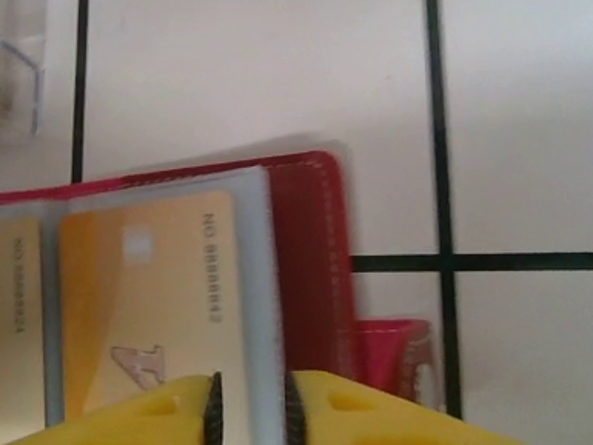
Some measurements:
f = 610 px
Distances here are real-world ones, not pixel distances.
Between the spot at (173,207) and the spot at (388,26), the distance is 2.7 inches.
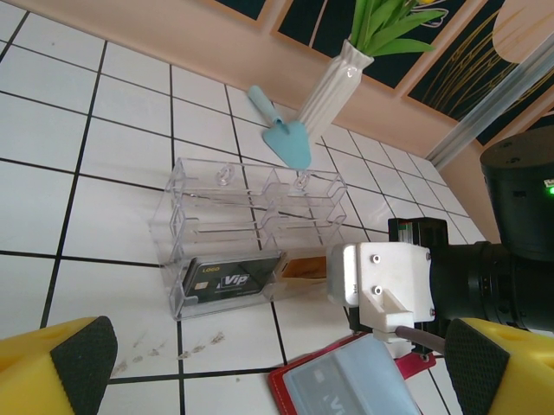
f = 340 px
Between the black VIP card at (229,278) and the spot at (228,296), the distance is 1.1 inches.
